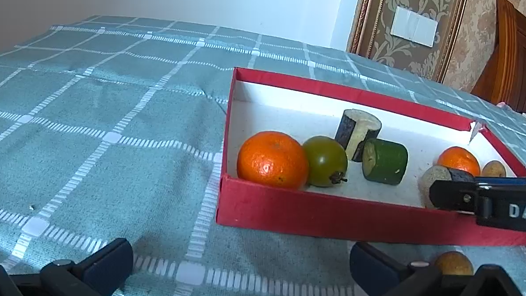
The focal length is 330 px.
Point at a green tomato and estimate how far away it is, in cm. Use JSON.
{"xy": [325, 154], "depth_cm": 21.0}
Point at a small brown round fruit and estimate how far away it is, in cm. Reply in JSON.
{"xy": [453, 262], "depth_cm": 15.3}
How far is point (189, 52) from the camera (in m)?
0.455
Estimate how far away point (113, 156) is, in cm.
22.1
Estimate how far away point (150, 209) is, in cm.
18.4
